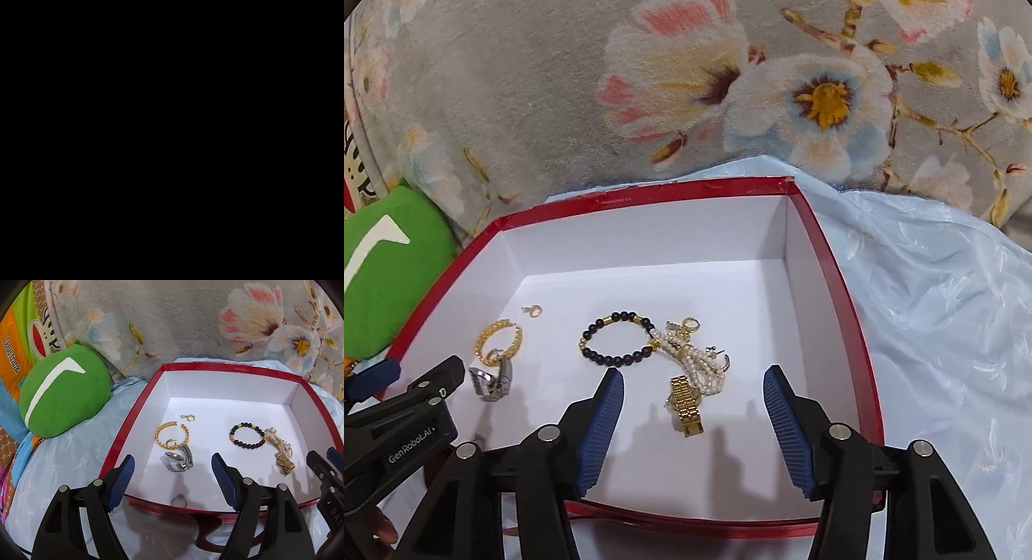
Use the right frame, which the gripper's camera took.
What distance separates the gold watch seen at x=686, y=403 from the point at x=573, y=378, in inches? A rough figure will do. about 4 inches
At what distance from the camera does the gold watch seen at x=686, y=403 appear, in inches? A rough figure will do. about 7 inches
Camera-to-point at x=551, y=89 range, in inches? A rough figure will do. about 11 inches
